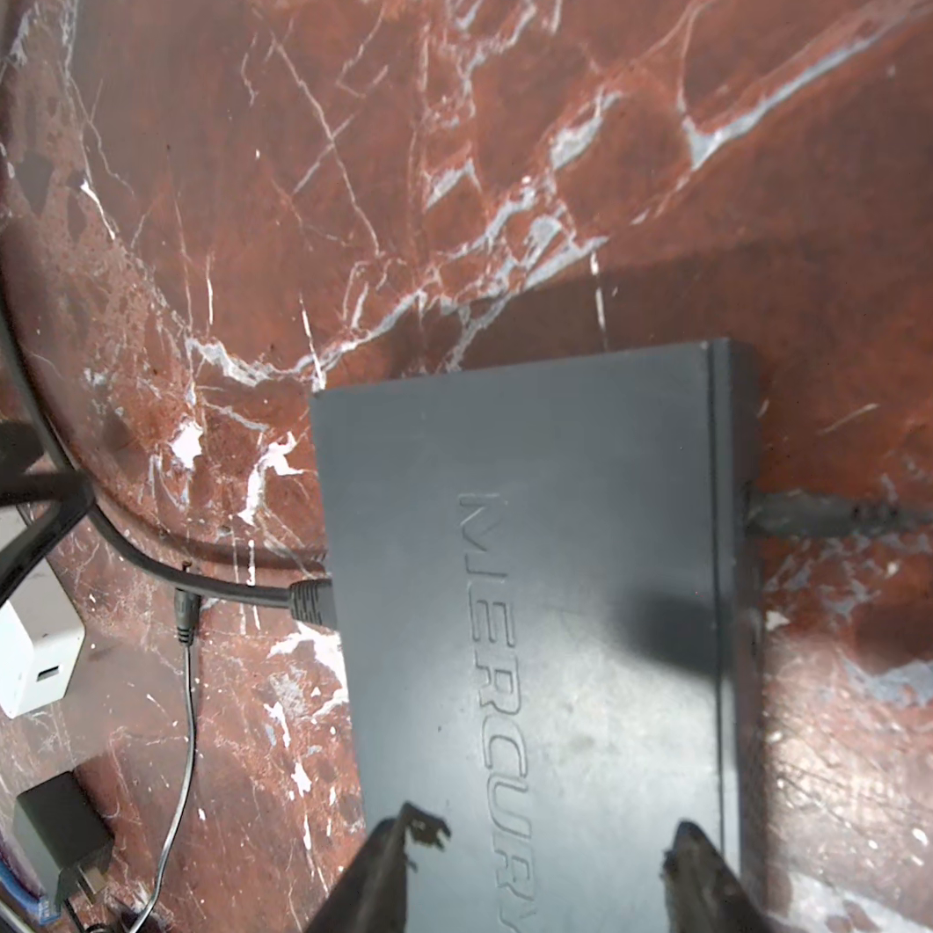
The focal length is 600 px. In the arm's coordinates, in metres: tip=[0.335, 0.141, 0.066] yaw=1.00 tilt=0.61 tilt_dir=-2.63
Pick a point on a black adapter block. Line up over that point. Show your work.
Black adapter block: at (61, 835)
Spot straight below the gripper: (606, 744)
Error right in the image ≈ -0.307 m
Error up in the image ≈ -0.147 m
Image right, in the arm's axes = (cos(yaw), sin(yaw)) = (cos(1.00), sin(1.00)) = (0.540, 0.841)
Image up, in the arm's axes = (-sin(yaw), cos(yaw)) = (-0.841, 0.540)
Move = error right × image right + error up × image up = -0.307 × (0.540, 0.841) + (-0.147) × (-0.841, 0.540) = (-0.042, -0.338) m
Goal = tip + move = (0.335, 0.141) + (-0.042, -0.338) = (0.293, -0.197) m
Length of the move = √((-0.042)² + (-0.338)²) = 0.341 m
Lined up before the move (within 0.02 m)? 0.341 ≥ 0.02, so no
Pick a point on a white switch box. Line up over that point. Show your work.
White switch box: at (25, 648)
Spot straight below the gripper: (606, 744)
Error right in the image ≈ -0.294 m
Error up in the image ≈ -0.045 m, ignoring height (the point only appears above the landing spot because of the viewpoint)
Image right, in the arm's axes = (cos(yaw), sin(yaw)) = (cos(1.00), sin(1.00)) = (0.540, 0.841)
Image up, in the arm's axes = (-sin(yaw), cos(yaw)) = (-0.841, 0.540)
Move = error right × image right + error up × image up = -0.294 × (0.540, 0.841) + (-0.045) × (-0.841, 0.540) = (-0.121, -0.272) m
Goal = tip + move = (0.335, 0.141) + (-0.121, -0.272) = (0.214, -0.131) m
Length of the move = √((-0.121)² + (-0.272)²) = 0.298 m
Lined up before the move (within 0.02 m)? 0.298 ≥ 0.02, so no
